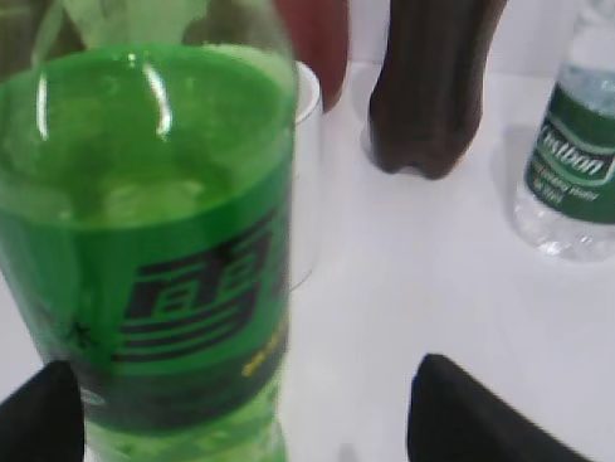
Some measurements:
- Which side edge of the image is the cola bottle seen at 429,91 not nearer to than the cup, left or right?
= left
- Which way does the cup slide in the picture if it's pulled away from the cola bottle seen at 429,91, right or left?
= left
